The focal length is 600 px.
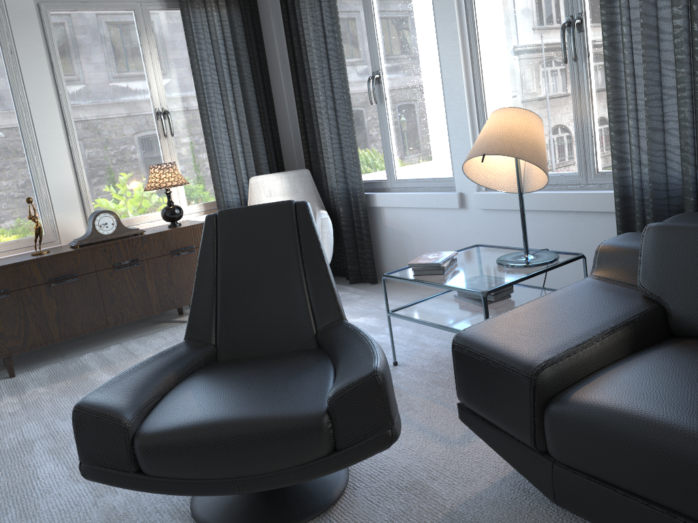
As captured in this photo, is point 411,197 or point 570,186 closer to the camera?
point 570,186

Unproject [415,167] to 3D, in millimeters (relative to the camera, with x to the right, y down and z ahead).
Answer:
(407, -426, 3701)

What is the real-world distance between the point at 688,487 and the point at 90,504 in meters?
1.67

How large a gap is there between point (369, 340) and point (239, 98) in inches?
115

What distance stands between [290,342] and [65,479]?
903mm

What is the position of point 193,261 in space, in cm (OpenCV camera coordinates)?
(-96, 15, 373)

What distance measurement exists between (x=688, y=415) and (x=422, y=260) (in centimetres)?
137

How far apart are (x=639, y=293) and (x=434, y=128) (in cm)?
189

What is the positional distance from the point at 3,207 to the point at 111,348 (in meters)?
1.07

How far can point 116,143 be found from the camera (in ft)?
12.9

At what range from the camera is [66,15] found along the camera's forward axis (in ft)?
12.2

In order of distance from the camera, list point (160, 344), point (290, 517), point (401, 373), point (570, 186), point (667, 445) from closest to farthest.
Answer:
point (667, 445) → point (290, 517) → point (401, 373) → point (570, 186) → point (160, 344)

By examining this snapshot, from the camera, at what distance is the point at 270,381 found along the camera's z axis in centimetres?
169

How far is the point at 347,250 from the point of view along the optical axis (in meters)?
4.12

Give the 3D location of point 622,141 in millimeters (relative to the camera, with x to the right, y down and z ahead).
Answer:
(1087, -379, 2398)

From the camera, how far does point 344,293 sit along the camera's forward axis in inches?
155

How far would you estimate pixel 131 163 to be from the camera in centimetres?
399

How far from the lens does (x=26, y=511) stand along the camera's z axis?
6.23ft

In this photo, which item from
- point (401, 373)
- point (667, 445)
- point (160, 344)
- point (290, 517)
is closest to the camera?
point (667, 445)

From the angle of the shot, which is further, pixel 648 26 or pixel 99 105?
pixel 99 105

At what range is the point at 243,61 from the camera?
421cm

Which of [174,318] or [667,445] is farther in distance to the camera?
[174,318]

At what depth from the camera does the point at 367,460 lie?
190 centimetres
